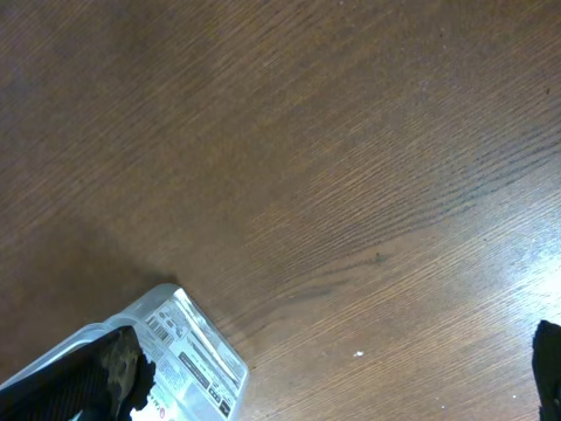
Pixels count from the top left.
Q1. If we only count the gripper's forward direction, how far is the container seen at [198, 391] from the fingertips? I need it in cm.
A1. 10.7 cm

Q2. Looking at the image, how far left or right of the fingertips is the container seen at [198, 391]? I need it in cm.
A2. Left by 8.4 cm

